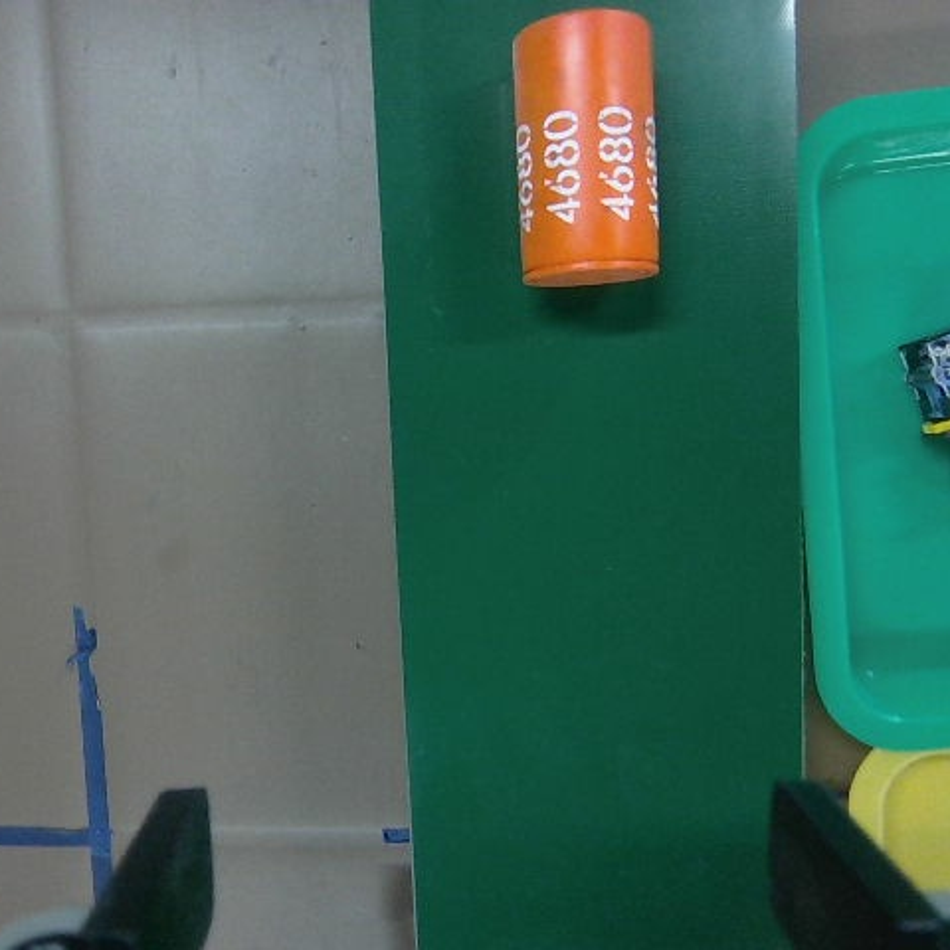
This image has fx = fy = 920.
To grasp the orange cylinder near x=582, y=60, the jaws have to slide right.
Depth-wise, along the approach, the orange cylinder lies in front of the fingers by 14 cm.
